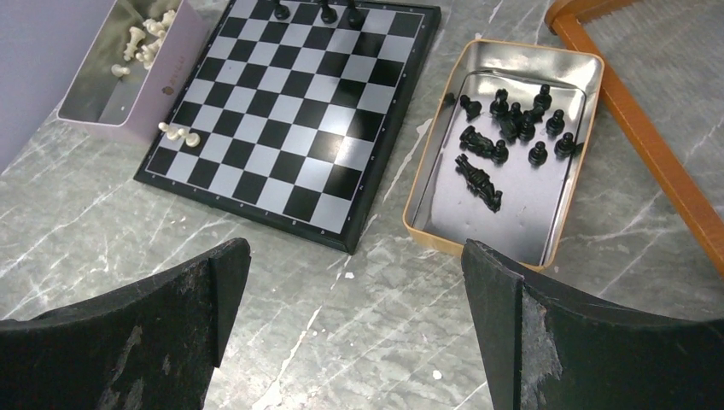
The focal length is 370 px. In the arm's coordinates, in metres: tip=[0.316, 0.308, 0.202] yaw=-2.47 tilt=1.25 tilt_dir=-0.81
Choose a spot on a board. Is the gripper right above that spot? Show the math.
Board: at (294, 96)
Going straight down, the gripper lands at: (414, 301)
Gap right in the picture ~ -0.120 m
Gap up in the picture ~ 0.220 m
Picture right, in the arm's axes = (cos(yaw), sin(yaw)) = (cos(-2.47), sin(-2.47)) = (-0.783, -0.622)
Picture up, in the arm's axes = (-sin(yaw), cos(yaw)) = (0.622, -0.783)
Move = gap right * picture right + gap up * picture up = -0.120 * (-0.783, -0.622) + 0.220 * (0.622, -0.783) = (0.231, -0.098) m
Target = tip + move = (0.316, 0.308) + (0.231, -0.098) = (0.547, 0.210) m
Length of the move = sqrt(0.231**2 + (-0.098)**2) = 0.251 m
Lined up (within 0.02 m)? 0.251 >= 0.02, so no
